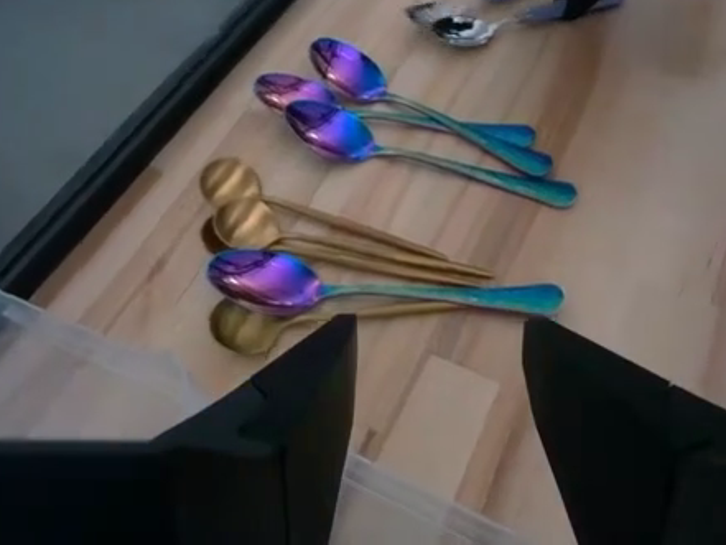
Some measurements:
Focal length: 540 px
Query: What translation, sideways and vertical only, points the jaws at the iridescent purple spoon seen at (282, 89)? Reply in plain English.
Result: Go 3.8 inches to the left and 1.4 inches up.
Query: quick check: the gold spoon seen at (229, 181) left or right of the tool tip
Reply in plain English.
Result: Should be left.
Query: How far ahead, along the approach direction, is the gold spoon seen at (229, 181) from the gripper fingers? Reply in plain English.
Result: 10.0 inches along the approach axis.
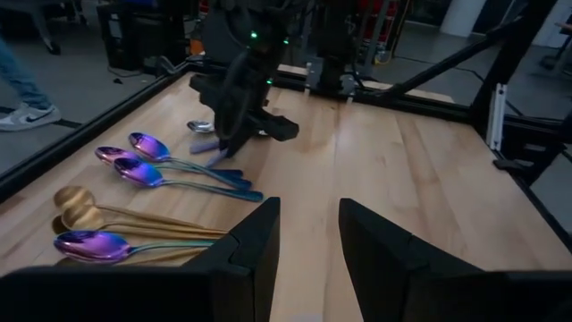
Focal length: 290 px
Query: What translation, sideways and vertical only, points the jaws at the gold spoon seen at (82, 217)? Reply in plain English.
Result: Go 9.3 inches to the left and 4.3 inches down.
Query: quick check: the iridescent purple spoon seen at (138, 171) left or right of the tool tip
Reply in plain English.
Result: Should be left.
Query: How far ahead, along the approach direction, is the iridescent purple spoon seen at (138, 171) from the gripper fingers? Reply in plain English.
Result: 10.1 inches along the approach axis.
